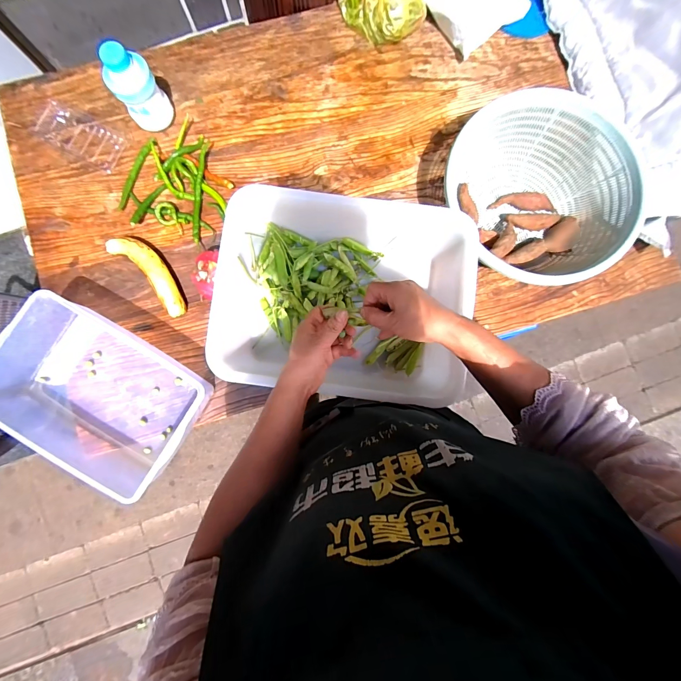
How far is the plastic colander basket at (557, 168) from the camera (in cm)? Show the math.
Endpoints: (444, 187), (644, 187)
Physical size ≈ 36.6 cm
Size in pixels = 644 − 444 = 200 px
Focal length ≈ 330 px
Distance from the camera = focal length × physical size / size in pixels = 330 × 36.6 / 200 = 60.4 cm
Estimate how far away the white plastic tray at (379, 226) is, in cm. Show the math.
Endpoints: (213, 280), (474, 313)
Physical size ≈ 45.6 cm
Size in pixels = √((474 − 213)² + (313 − 280)²) = 263 px
Distance from the camera = focal length × physical size / size in pixels = 330 × 45.6 / 263 = 57.2 cm
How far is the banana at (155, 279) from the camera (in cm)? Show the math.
Endpoints: (113, 238), (186, 312)
Physical size ≈ 19.6 cm
Size in pixels = √((186 − 113)² + (312 − 238)²) = 104 px
Distance from the camera = focal length × physical size / size in pixels = 330 × 19.6 / 104 = 62.2 cm
